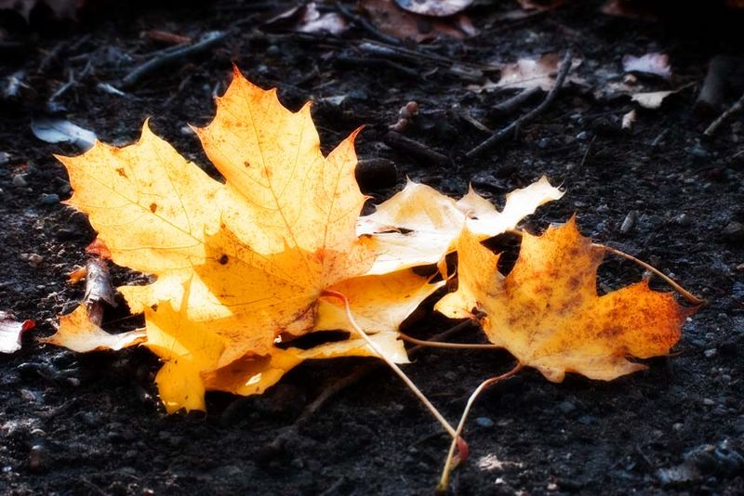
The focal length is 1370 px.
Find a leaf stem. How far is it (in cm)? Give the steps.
Pixel: (393, 367)
Edges: (326, 289), (466, 445)
Span in pixels = √((466 - 326)² + (445 - 289)²) = 210 px
Real span ≈ 9.3 cm
Depth = focal length · real span / span in pixels = 1370 · 9.3 / 210 = 60.7 cm
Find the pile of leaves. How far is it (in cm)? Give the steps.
Pixel: (329, 260)
Edges: (69, 200), (692, 311)
Span in pixels = √((692 - 69)² + (311 - 200)²) = 633 px
Real span ≈ 30.7 cm
Depth = focal length · real span / span in pixels = 1370 · 30.7 / 633 = 66.4 cm
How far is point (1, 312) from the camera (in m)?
0.727
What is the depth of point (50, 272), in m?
0.769
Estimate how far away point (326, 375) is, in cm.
67.5
